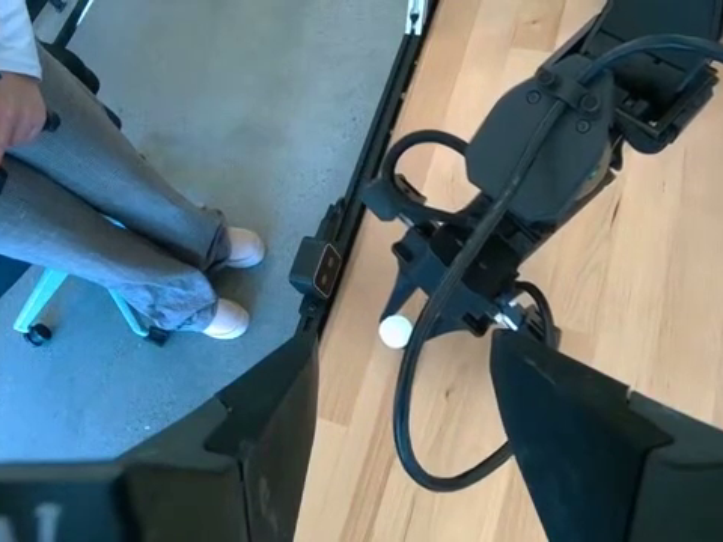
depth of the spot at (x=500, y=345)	10.4 centimeters
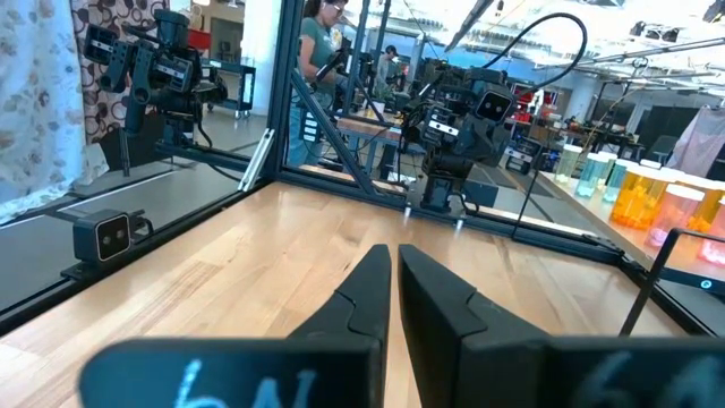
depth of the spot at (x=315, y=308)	39.9 centimeters
